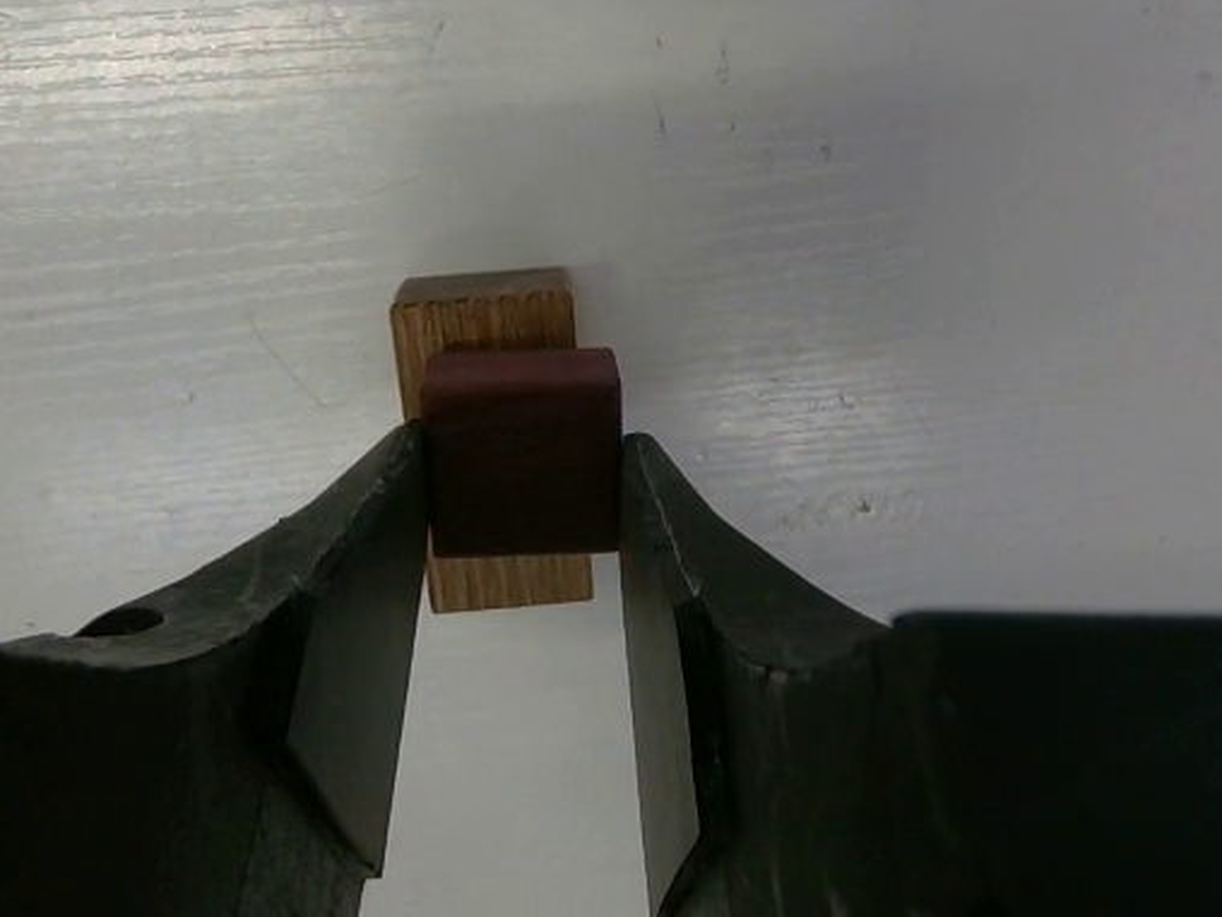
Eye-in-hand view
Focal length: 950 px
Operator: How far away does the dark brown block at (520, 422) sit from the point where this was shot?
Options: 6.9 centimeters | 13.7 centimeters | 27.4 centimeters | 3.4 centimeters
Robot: 13.7 centimeters
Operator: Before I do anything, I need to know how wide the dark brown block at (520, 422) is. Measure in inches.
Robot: 1.1 inches
